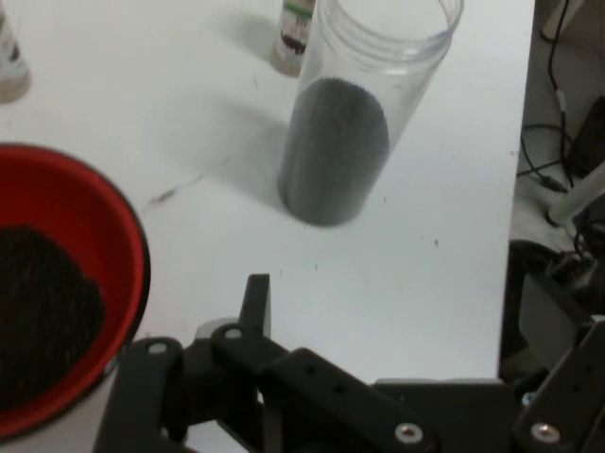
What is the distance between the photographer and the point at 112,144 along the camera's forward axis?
0.390m

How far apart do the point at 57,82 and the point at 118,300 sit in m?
0.176

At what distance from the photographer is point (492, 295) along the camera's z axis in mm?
386

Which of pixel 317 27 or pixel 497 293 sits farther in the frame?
pixel 497 293

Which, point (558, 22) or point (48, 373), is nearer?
point (48, 373)

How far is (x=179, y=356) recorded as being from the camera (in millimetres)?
129

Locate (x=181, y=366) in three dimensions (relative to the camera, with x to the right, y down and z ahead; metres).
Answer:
(-0.028, 0.032, 0.131)

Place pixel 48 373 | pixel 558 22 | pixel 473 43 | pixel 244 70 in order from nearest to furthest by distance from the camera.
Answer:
pixel 48 373
pixel 244 70
pixel 473 43
pixel 558 22

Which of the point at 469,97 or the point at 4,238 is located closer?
the point at 4,238

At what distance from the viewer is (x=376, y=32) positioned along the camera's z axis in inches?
9.18

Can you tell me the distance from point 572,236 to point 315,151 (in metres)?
0.885

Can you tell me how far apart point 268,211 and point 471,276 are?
0.144 metres

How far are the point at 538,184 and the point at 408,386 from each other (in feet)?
3.497

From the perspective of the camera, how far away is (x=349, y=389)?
0.352 feet

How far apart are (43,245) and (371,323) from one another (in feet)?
0.675

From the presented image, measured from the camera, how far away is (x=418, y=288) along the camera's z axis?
15.00 inches

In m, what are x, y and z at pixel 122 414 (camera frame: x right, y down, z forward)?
(-0.034, 0.035, 0.107)

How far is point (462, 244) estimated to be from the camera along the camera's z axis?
39.9 cm

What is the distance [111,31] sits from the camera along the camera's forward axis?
427 mm

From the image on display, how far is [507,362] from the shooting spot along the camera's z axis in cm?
77.0

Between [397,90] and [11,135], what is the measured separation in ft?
0.870

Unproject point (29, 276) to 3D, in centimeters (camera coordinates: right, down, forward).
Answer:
(-15.9, 3.0, 33.6)

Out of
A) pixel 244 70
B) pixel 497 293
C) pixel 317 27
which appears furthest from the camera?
pixel 244 70
